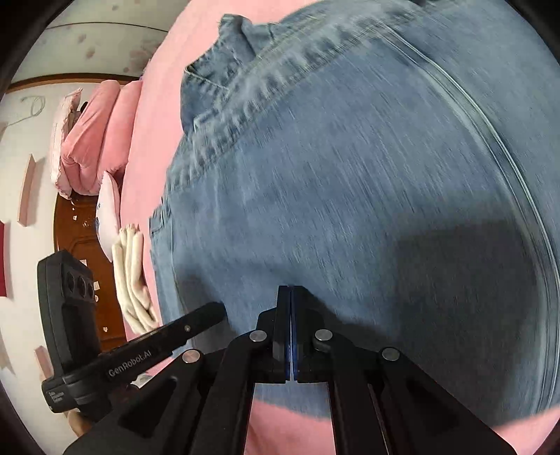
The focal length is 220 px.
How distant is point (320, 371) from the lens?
2.63 inches

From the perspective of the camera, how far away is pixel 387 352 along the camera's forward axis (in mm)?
67

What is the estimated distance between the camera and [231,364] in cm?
6.4

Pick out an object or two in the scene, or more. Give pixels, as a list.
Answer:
- brown wooden headboard (77,245)
- folded cream cloth (133,277)
- jeans (350,175)

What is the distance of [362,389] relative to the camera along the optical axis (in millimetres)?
50

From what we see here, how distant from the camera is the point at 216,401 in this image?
0.156ft

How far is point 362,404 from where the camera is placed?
44 millimetres

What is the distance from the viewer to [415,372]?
5.5 centimetres

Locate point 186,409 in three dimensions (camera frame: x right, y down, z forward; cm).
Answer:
(-2.8, 5.1, 4.4)

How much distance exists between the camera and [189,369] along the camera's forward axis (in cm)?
6.0
